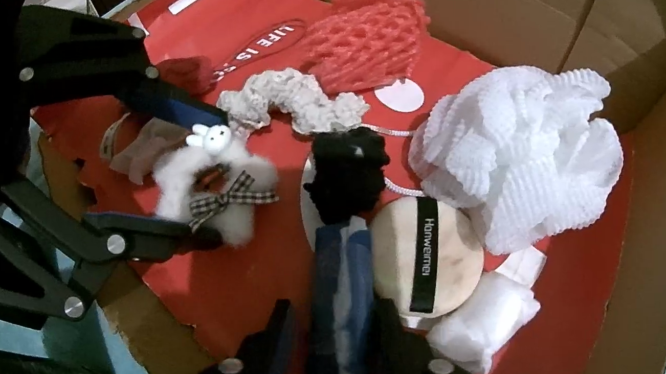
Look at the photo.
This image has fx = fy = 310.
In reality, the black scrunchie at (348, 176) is 3.1 centimeters wide.
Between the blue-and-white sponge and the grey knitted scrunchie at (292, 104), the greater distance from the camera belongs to the grey knitted scrunchie.
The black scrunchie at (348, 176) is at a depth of 12.5 centimeters.
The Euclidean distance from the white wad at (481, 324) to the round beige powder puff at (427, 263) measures 3.4 centimeters.
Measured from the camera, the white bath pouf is 9.6 centimeters away.
